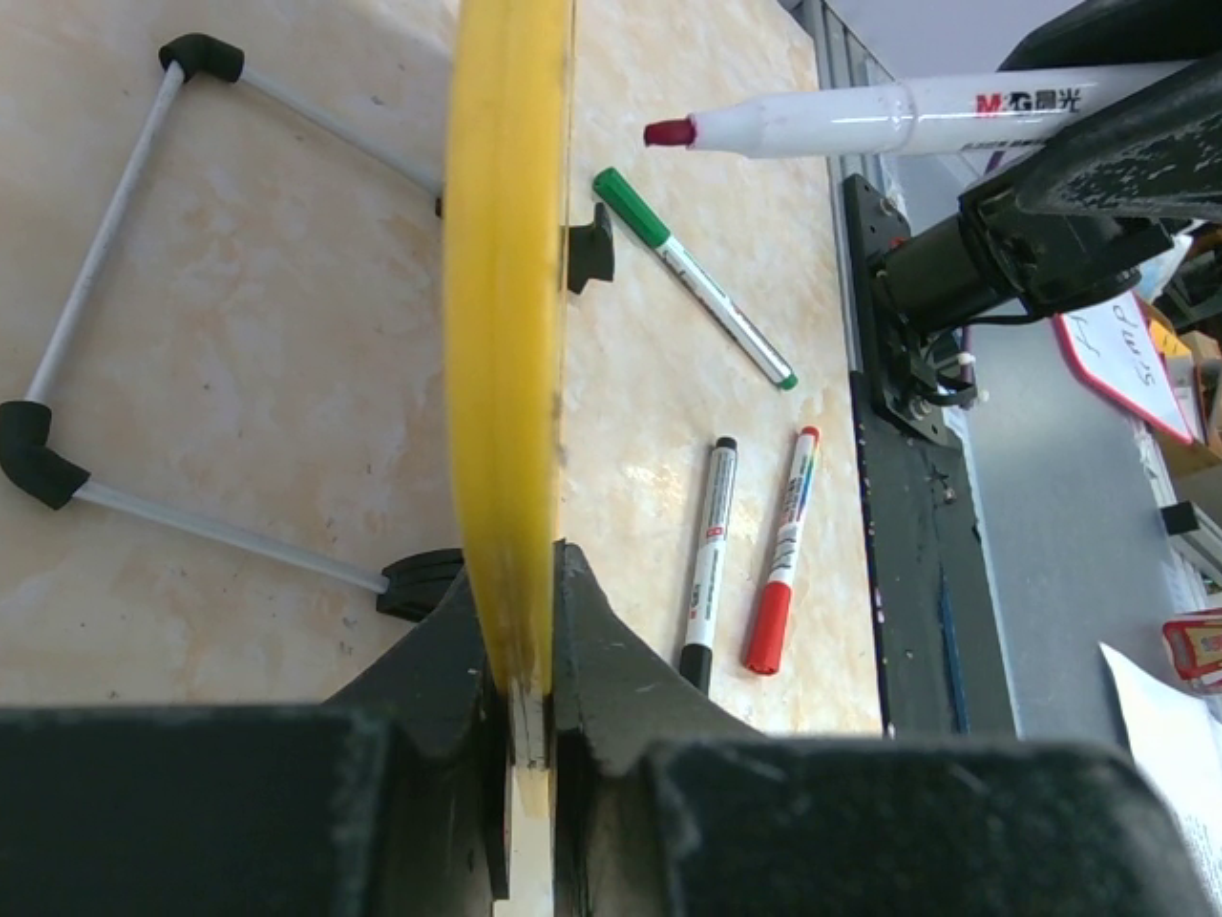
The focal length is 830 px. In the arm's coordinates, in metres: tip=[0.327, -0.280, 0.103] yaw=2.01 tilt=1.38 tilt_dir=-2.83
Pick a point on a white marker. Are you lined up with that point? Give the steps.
White marker: at (988, 109)
Spot straight below the gripper: (327, 660)
Error right in the image: about 0.015 m
Error up in the image: about 0.044 m
Image right, in the arm's axes = (cos(yaw), sin(yaw)) = (cos(2.01), sin(2.01)) = (-0.425, 0.905)
Image up, in the arm's axes = (-sin(yaw), cos(yaw)) = (-0.905, -0.425)
Move = error right * image right + error up * image up = 0.015 * (-0.425, 0.905) + 0.044 * (-0.905, -0.425) = (-0.046, -0.005) m
Goal = tip + move = (0.327, -0.280) + (-0.046, -0.005) = (0.281, -0.285) m
Length of the move = sqrt((-0.046)^2 + (-0.005)^2) = 0.046 m
Lined up (within 0.02 m)? 0.046 >= 0.02, so no
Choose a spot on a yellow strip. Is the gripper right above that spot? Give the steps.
Yellow strip: at (510, 67)
Spot straight below the gripper: (327, 660)
Error right in the image: about -0.060 m, ignoring height (the point only appears right of the landing spot because of the viewpoint)
Error up in the image: about 0.003 m
Image right, in the arm's axes = (cos(yaw), sin(yaw)) = (cos(2.01), sin(2.01)) = (-0.425, 0.905)
Image up, in the arm's axes = (-sin(yaw), cos(yaw)) = (-0.905, -0.425)
Move = error right * image right + error up * image up = -0.060 * (-0.425, 0.905) + 0.003 * (-0.905, -0.425) = (0.023, -0.056) m
Goal = tip + move = (0.327, -0.280) + (0.023, -0.056) = (0.350, -0.336) m
Length of the move = sqrt(0.023^2 + (-0.056)^2) = 0.061 m
Lined up (within 0.02 m)? 0.061 >= 0.02, so no
